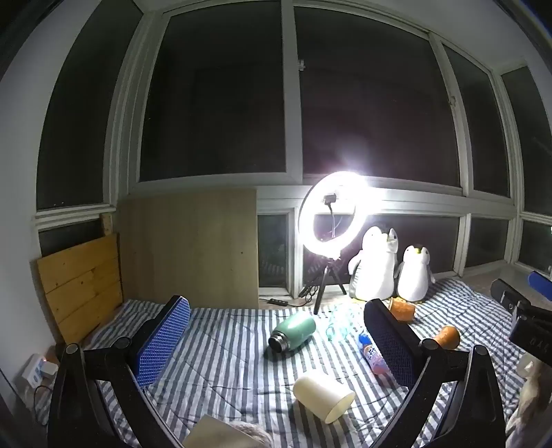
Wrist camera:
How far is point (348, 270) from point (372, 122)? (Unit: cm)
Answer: roughly 59.9 centimetres
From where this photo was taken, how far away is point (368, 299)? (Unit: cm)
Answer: 68.1 centimetres.
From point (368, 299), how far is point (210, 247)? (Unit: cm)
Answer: Straight line: 57.1 centimetres.
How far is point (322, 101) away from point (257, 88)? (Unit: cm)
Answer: Close to 25.4 centimetres.
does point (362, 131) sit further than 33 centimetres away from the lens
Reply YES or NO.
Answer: YES.
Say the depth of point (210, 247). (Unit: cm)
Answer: Approximately 66.7 centimetres.
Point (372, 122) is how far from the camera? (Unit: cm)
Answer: Roughly 70.9 centimetres.
